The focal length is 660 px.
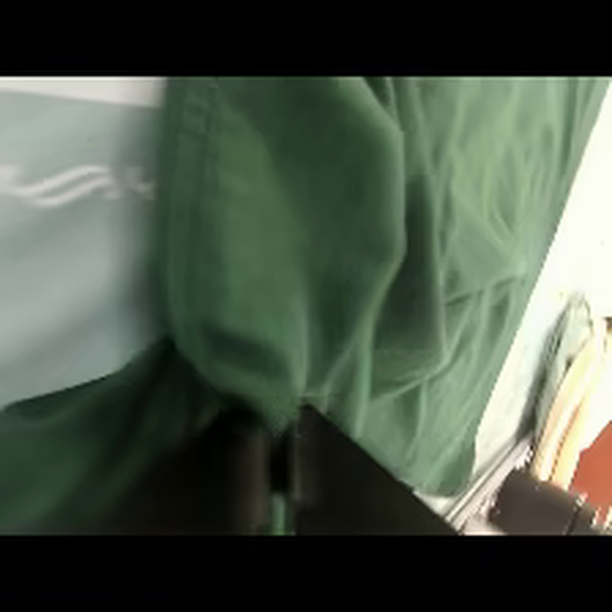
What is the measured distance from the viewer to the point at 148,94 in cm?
16.6

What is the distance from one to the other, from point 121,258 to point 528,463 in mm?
708

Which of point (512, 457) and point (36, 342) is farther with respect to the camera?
point (512, 457)

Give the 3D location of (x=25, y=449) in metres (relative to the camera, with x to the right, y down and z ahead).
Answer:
(-0.065, 0.033, 0.163)

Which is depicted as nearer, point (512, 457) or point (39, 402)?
point (39, 402)

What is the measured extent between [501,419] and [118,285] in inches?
21.63

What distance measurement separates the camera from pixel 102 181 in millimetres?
163

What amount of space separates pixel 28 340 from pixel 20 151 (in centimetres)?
4.5

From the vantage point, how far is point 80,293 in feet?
0.552

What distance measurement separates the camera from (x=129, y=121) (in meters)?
0.164

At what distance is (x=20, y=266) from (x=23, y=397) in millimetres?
34

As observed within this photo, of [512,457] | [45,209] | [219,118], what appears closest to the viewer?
[45,209]

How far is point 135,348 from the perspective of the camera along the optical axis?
19.1cm

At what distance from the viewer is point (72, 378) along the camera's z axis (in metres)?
0.174

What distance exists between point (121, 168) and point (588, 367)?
69.5 centimetres

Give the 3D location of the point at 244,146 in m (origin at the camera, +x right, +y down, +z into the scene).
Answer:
(-0.012, -0.050, 0.194)

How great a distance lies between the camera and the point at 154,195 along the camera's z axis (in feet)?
0.585

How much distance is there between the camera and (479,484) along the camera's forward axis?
636 mm

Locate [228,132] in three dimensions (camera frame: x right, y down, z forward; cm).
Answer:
(-1.6, -5.2, 18.7)

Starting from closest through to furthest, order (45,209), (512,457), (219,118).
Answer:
(45,209), (219,118), (512,457)

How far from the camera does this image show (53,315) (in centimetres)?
16.3

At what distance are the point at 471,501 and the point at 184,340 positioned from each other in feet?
1.623

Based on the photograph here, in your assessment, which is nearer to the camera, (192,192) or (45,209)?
(45,209)
